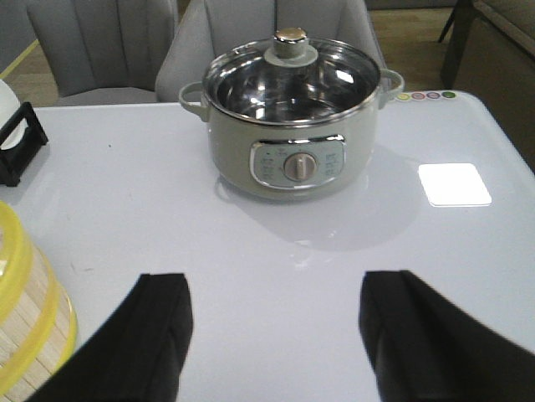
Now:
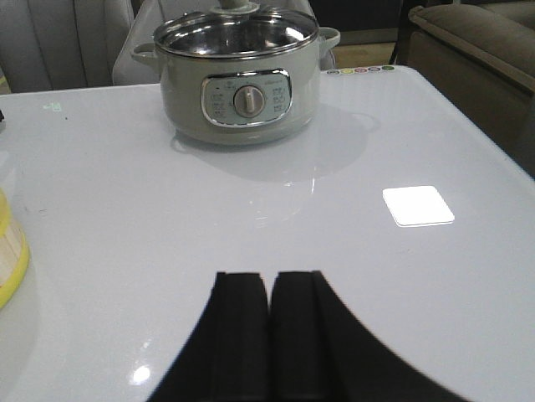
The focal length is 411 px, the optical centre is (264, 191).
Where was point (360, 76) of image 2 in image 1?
[417, 104]
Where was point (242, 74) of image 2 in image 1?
[294, 141]
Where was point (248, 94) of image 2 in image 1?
[300, 160]
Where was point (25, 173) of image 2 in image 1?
[71, 218]
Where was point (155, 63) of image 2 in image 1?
[203, 112]
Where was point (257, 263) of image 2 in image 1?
[302, 367]
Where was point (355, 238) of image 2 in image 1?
hidden
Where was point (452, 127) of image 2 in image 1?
[518, 188]
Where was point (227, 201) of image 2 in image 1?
[272, 275]
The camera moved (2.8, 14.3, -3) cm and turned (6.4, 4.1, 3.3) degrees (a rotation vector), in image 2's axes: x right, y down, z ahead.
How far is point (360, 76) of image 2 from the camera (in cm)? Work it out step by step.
Same point in image 1: (417, 104)
Lens distortion: small
Corrected for the turn = (417, 104) rotated by (-6.4, -4.1, -3.3) degrees = (378, 145)
Disparity in y = 145 - 76 = 69 px
Pixels from centre = 145 - 191 = -46 px
Depth = (focal length * move down - pixels from centre * move ahead) / disparity = (411 * 14.3 - (-46) * (-3)) / 69 = (5877.3 - 138) / 69 = 5739.3 / 69 = 83.2 cm
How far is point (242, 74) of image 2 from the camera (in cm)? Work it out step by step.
Same point in image 1: (294, 141)
Lens distortion: small
Corrected for the turn = (294, 141) rotated by (-6.4, -4.1, -3.3) degrees = (263, 186)
Disparity in y = 186 - 74 = 112 px
Pixels from centre = 186 - 191 = -5 px
Depth = (focal length * move down - pixels from centre * move ahead) / disparity = (411 * 14.3 - (-5) * (-3)) / 112 = (5877.3 - 15) / 112 = 5862.3 / 112 = 52.3 cm
